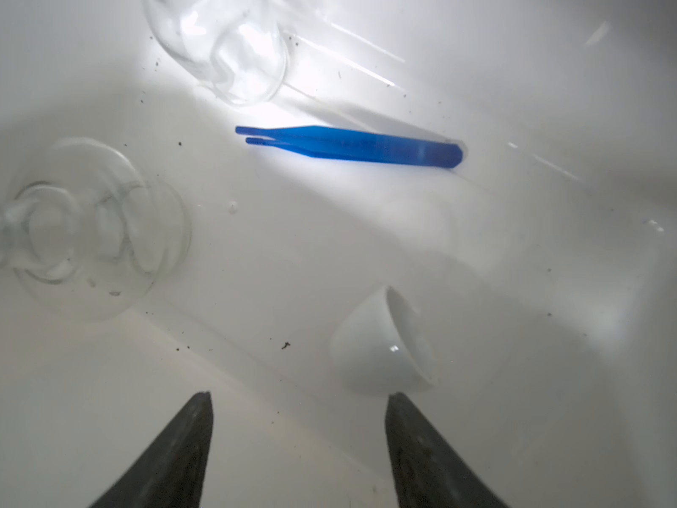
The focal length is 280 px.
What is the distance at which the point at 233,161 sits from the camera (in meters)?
0.153

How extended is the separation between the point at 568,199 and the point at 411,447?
0.415 ft

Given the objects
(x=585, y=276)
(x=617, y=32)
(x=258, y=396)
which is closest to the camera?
(x=617, y=32)

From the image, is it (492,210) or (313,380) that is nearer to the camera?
(492,210)

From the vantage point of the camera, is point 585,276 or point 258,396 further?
point 258,396

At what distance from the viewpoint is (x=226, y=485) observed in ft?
0.596

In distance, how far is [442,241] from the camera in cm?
15.2

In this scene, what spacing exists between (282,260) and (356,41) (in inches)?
4.38

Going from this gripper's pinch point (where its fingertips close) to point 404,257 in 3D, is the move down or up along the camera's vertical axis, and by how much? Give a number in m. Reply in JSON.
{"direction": "up", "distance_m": 0.047}

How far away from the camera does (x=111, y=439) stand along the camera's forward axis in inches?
7.21

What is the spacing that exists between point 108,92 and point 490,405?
0.270 metres

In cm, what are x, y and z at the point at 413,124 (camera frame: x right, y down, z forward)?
(3.5, -5.9, 14.3)

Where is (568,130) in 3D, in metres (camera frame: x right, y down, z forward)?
(0.100, -0.051, 0.140)

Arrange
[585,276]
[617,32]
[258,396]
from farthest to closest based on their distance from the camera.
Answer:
[258,396], [585,276], [617,32]

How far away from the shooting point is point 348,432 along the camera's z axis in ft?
0.562

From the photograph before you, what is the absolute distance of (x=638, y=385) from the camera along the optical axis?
14.4 centimetres

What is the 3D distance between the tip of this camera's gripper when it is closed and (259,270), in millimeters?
84

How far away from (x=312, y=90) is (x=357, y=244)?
0.258 feet

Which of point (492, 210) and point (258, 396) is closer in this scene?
point (492, 210)

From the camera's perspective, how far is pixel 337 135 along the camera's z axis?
14.1 cm

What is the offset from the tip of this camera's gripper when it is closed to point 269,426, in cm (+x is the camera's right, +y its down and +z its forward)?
(-2.9, 5.2, 8.0)

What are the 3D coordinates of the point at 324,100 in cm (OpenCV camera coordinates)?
(-0.8, -7.4, 14.5)

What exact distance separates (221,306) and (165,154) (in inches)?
3.58

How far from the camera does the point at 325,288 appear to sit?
16.0 centimetres

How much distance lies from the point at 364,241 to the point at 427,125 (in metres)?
0.060

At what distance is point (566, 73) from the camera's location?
134 millimetres

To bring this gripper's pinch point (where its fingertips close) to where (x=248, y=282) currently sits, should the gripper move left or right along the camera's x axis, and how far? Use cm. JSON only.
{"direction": "left", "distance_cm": 3.9}
